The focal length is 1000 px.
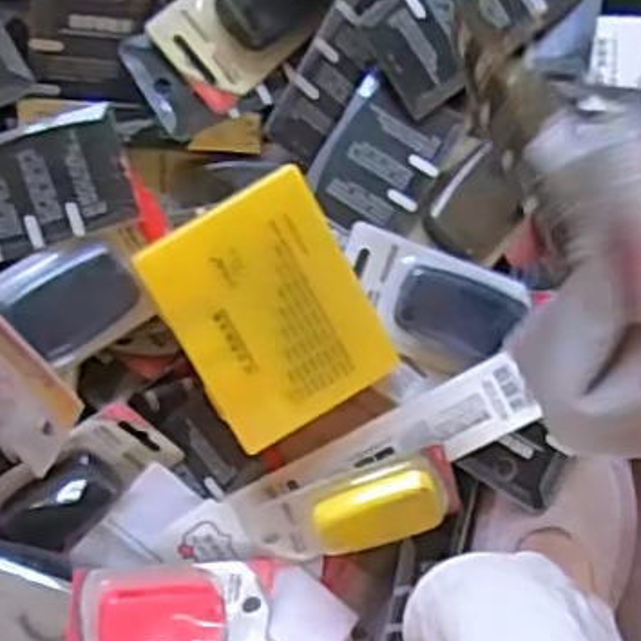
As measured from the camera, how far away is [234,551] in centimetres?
52.9

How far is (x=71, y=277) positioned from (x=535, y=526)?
0.272 meters

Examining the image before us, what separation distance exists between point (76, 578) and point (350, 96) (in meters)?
0.284

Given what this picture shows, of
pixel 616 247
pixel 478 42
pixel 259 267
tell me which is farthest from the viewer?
pixel 478 42

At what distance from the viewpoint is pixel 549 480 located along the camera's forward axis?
20.96 inches

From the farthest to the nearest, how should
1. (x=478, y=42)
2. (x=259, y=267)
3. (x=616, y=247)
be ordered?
(x=478, y=42), (x=259, y=267), (x=616, y=247)

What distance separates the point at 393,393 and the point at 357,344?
0.154 ft

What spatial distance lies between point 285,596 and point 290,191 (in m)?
0.220

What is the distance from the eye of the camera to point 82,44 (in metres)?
0.510

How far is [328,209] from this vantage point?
1.716ft

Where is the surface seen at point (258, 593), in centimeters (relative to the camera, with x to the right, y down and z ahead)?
(-3.4, 14.9, 53.3)

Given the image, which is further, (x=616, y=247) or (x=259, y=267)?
(x=259, y=267)

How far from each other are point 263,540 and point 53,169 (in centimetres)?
21.5

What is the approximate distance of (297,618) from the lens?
541mm

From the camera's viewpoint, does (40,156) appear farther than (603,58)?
No

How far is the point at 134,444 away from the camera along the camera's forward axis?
52.2 cm

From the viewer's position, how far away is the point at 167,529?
0.522 metres

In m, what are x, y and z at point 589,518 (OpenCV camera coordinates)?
(0.143, 0.107, 0.537)

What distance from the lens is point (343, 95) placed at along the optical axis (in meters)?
0.532

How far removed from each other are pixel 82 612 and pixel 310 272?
0.676 feet

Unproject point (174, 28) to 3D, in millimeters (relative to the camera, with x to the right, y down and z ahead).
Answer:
(-73, -143, 511)

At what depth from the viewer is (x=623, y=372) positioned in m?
0.380
